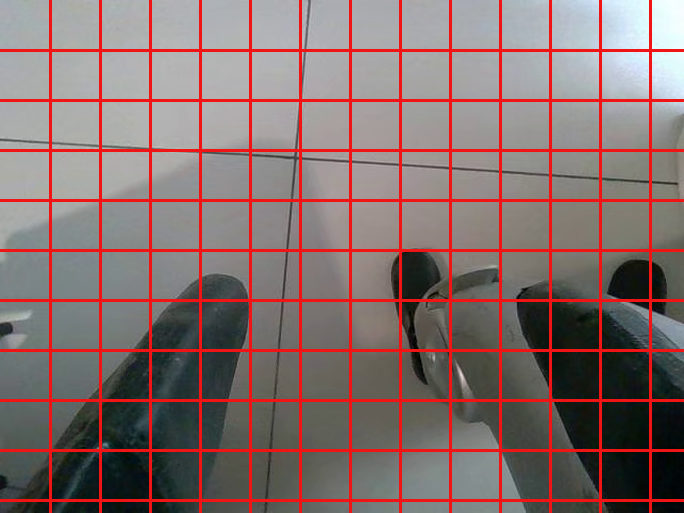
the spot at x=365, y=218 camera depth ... 59.7 cm
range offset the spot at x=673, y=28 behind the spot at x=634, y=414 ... 49.9 cm
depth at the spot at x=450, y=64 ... 57.9 cm
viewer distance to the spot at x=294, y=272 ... 60.5 cm
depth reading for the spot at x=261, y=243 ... 60.4 cm
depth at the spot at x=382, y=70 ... 58.4 cm
